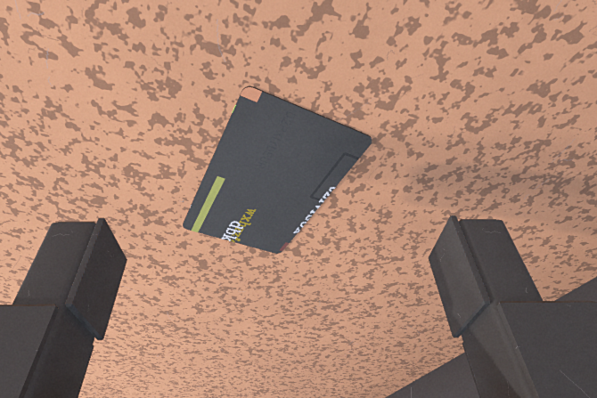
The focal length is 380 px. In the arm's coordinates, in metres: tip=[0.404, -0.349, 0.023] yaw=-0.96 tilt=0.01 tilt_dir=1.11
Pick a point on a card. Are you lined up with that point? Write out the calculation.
Card: pixel (271, 172)
Where the gripper would land: (277, 147)
Offset right in the image ≈ -0.003 m
Offset up in the image ≈ -0.014 m
Image right, in the arm's axes = (cos(yaw), sin(yaw)) = (cos(-0.96), sin(-0.96)) = (0.574, -0.819)
Image up, in the arm's axes = (-sin(yaw), cos(yaw)) = (0.819, 0.574)
Move = offset right × image right + offset up × image up = -0.003 × (0.574, -0.819) + (-0.014) × (0.819, 0.574) = (-0.013, -0.006) m
Target = tip + move = (0.404, -0.349) + (-0.013, -0.006) = (0.391, -0.355) m
Length of the move = √((-0.013)² + (-0.006)²) = 0.014 m
Lined up (within 0.02 m)? 0.014 < 0.02, so yes
